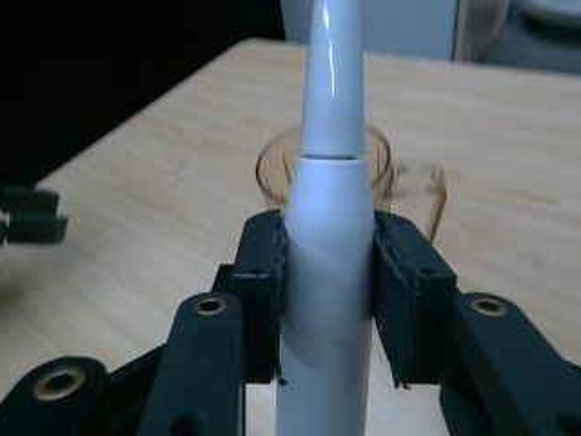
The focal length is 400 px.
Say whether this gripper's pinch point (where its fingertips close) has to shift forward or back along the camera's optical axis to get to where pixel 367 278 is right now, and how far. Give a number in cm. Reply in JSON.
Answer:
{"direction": "back", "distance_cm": 1.8}

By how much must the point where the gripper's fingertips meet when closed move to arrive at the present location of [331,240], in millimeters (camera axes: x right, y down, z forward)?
(0, -1, -24)

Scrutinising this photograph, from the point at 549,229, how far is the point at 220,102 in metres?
0.389

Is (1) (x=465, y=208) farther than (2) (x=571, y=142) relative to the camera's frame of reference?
No

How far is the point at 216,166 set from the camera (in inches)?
16.25

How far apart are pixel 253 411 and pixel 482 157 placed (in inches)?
10.93

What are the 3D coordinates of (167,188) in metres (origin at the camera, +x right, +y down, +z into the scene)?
(-0.125, -0.031, 0.403)

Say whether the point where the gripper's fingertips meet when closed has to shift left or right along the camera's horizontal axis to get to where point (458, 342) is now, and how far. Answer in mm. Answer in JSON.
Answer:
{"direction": "right", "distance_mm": 20}

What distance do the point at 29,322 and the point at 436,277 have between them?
34.6 cm

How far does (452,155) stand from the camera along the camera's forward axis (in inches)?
13.93

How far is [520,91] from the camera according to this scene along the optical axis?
15.69 inches

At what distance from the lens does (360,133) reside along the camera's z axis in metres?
0.091

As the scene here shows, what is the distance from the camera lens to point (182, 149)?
44.8 cm

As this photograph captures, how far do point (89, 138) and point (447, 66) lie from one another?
1.144 meters

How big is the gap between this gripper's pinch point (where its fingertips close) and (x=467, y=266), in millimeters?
199

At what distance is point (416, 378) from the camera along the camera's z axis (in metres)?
0.077

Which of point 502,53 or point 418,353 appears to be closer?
point 418,353

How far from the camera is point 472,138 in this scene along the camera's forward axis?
1.194 ft

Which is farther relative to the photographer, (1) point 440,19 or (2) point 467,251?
(1) point 440,19

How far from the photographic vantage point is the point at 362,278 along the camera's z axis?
0.093 m

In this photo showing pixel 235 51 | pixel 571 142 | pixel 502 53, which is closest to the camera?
pixel 571 142

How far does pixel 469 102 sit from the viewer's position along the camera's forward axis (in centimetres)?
40.2

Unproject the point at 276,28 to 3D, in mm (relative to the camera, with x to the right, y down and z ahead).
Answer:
(-55, -771, 1598)

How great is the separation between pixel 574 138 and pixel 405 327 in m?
0.357

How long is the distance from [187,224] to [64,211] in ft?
0.500

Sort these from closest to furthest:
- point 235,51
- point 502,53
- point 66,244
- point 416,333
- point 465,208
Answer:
point 416,333 → point 465,208 → point 66,244 → point 235,51 → point 502,53

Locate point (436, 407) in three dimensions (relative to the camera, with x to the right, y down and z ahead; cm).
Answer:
(8.0, 10.4, 21.6)
